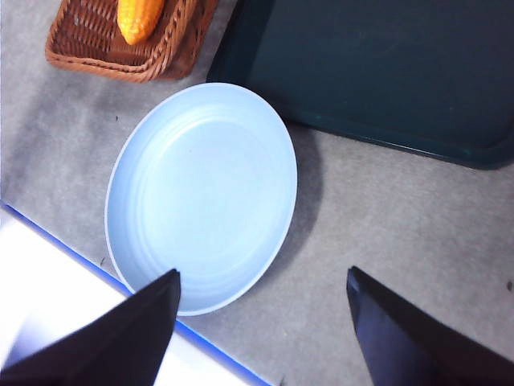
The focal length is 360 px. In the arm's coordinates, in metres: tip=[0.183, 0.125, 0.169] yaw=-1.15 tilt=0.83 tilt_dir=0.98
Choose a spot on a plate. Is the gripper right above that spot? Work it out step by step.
Plate: pixel (201, 200)
Spot straight below the gripper: (373, 294)
Gap right in the picture: about -0.146 m
Gap up in the picture: about 0.082 m
Picture right, in the arm's axes = (cos(yaw), sin(yaw)) = (cos(-1.15), sin(-1.15)) = (0.408, -0.913)
Picture up, in the arm's axes = (-sin(yaw), cos(yaw)) = (0.913, 0.408)
Move = gap right * picture right + gap up * picture up = -0.146 * (0.408, -0.913) + 0.082 * (0.913, 0.408) = (0.015, 0.167) m
New position = tip + move = (0.183, 0.125) + (0.015, 0.167) = (0.198, 0.292) m
Distance to move = sqrt(0.015^2 + 0.167^2) = 0.168 m
Lined up (within 0.02 m)? 0.168 >= 0.02, so no
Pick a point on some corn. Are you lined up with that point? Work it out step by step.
Corn: pixel (138, 15)
Spot straight below the gripper: (373, 294)
Gap right in the picture: about -0.196 m
Gap up in the picture: about 0.269 m
Picture right, in the arm's axes = (cos(yaw), sin(yaw)) = (cos(-1.15), sin(-1.15)) = (0.408, -0.913)
Picture up, in the arm's axes = (-sin(yaw), cos(yaw)) = (0.913, 0.408)
Move = gap right * picture right + gap up * picture up = -0.196 * (0.408, -0.913) + 0.269 * (0.913, 0.408) = (0.166, 0.289) m
New position = tip + move = (0.183, 0.125) + (0.166, 0.289) = (0.349, 0.414) m
Distance to move = sqrt(0.166^2 + 0.289^2) = 0.333 m
Lined up (within 0.02 m)? 0.333 >= 0.02, so no
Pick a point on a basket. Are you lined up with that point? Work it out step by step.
Basket: pixel (84, 42)
Spot straight below the gripper: (373, 294)
Gap right in the picture: about -0.296 m
Gap up in the picture: about 0.281 m
Picture right, in the arm's axes = (cos(yaw), sin(yaw)) = (cos(-1.15), sin(-1.15)) = (0.408, -0.913)
Picture up, in the arm's axes = (-sin(yaw), cos(yaw)) = (0.913, 0.408)
Move = gap right * picture right + gap up * picture up = -0.296 * (0.408, -0.913) + 0.281 * (0.913, 0.408) = (0.136, 0.385) m
New position = tip + move = (0.183, 0.125) + (0.136, 0.385) = (0.319, 0.510) m
Distance to move = sqrt(0.136^2 + 0.385^2) = 0.408 m
Lined up (within 0.02 m)? 0.408 >= 0.02, so no
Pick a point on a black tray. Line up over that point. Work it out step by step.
Black tray: pixel (407, 75)
Spot straight below the gripper: (373, 294)
Gap right in the picture: about 0.039 m
Gap up in the picture: about 0.155 m
Picture right, in the arm's axes = (cos(yaw), sin(yaw)) = (cos(-1.15), sin(-1.15)) = (0.408, -0.913)
Picture up, in the arm's axes = (-sin(yaw), cos(yaw)) = (0.913, 0.408)
Move = gap right * picture right + gap up * picture up = 0.039 * (0.408, -0.913) + 0.155 * (0.913, 0.408) = (0.157, 0.028) m
New position = tip + move = (0.183, 0.125) + (0.157, 0.028) = (0.340, 0.153) m
Distance to move = sqrt(0.157^2 + 0.028^2) = 0.159 m
Lined up before the move (within 0.02 m)? 0.159 >= 0.02, so no
